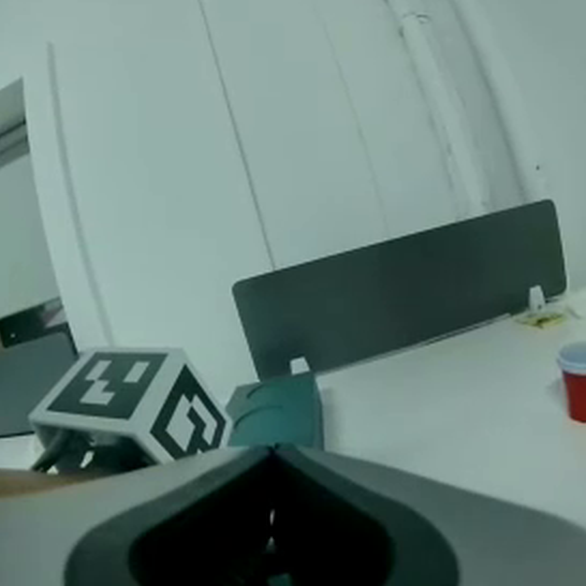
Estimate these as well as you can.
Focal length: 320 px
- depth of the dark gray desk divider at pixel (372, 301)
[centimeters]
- around 68.9 centimeters
